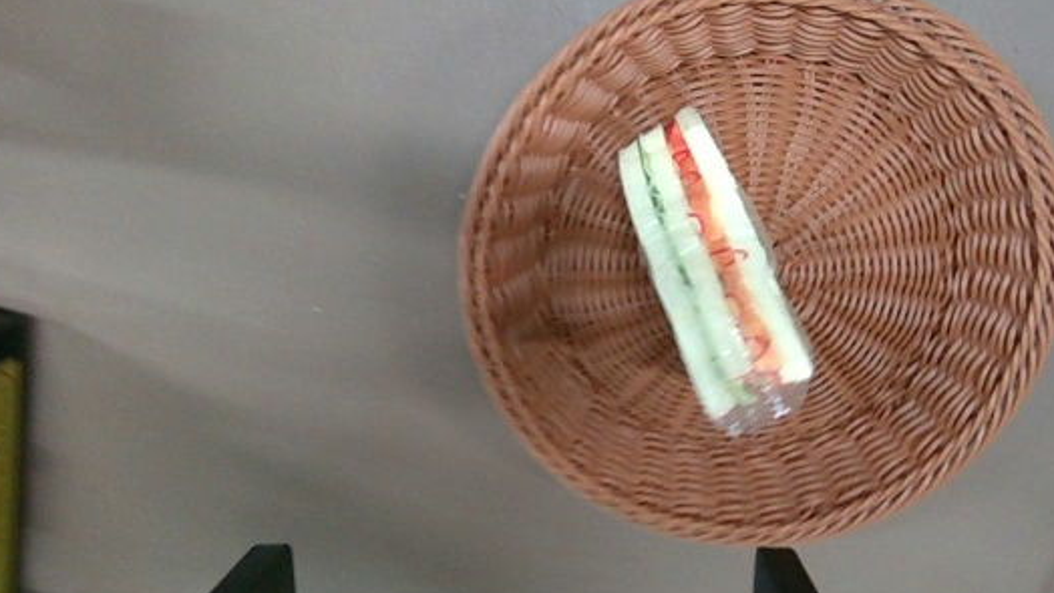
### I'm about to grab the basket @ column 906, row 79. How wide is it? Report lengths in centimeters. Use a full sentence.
The true width of the basket @ column 906, row 79 is 29.0 cm.

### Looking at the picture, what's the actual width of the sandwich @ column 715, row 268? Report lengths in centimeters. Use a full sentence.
The width of the sandwich @ column 715, row 268 is 5.2 cm.

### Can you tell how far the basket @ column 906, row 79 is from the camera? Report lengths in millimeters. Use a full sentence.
In this image, the depth of the basket @ column 906, row 79 is roughly 373 mm.

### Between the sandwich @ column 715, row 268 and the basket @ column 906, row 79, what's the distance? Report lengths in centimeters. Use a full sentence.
The real-world distance between the sandwich @ column 715, row 268 and the basket @ column 906, row 79 is approximately 13.8 cm.

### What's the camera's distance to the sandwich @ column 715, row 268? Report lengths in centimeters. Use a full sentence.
Along the camera's viewing axis, the sandwich @ column 715, row 268 is 33.9 cm out.

